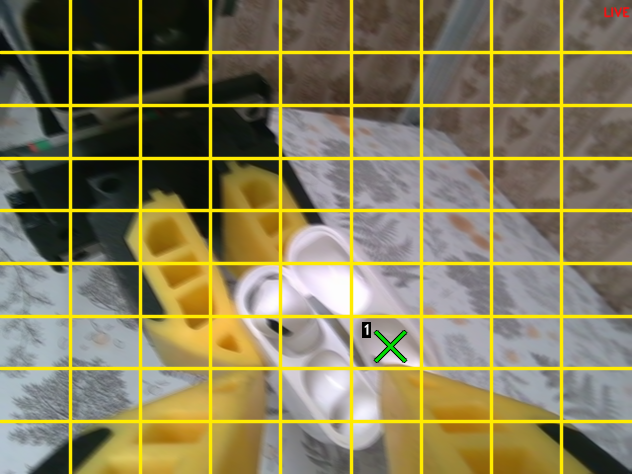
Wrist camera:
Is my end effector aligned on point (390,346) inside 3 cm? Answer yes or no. yes
